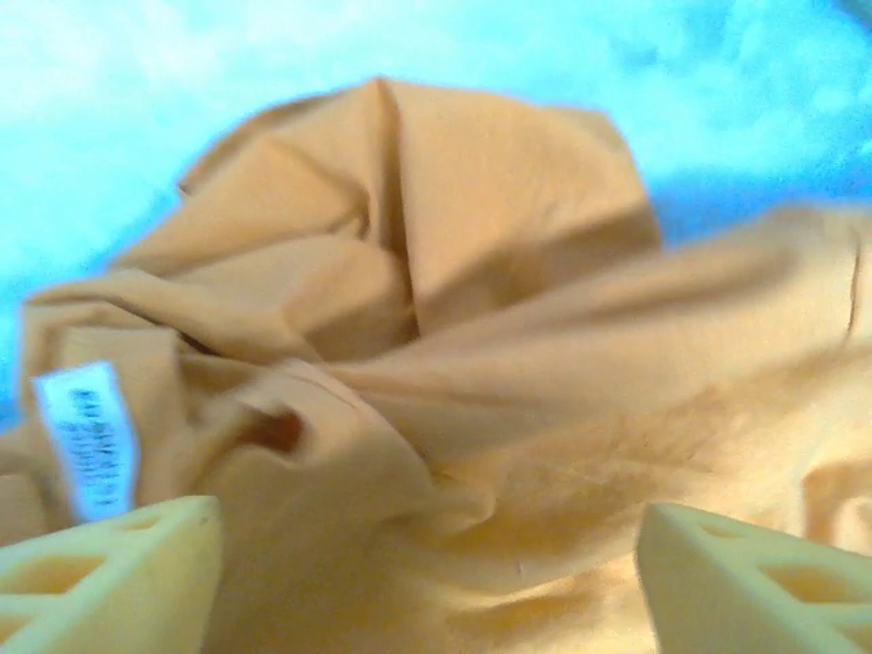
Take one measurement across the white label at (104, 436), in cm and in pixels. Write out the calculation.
Actual size ≈ 2.0 cm
Edge pixels: (58, 452), (133, 427)
Apparent size = √((133 − 58)² + (452 − 427)²) = 79 px
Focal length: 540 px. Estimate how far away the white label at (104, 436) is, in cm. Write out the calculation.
Depth = focal length × actual size ÷ apparent size = 540 × 2.0 ÷ 79 = 13.7 cm
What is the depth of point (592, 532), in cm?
15.1
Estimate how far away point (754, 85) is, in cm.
26.6
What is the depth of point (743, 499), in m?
0.149
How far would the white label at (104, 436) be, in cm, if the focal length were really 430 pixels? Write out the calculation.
Depth = focal length × actual size ÷ apparent size = 430 × 2.0 ÷ 79 = 10.9 cm
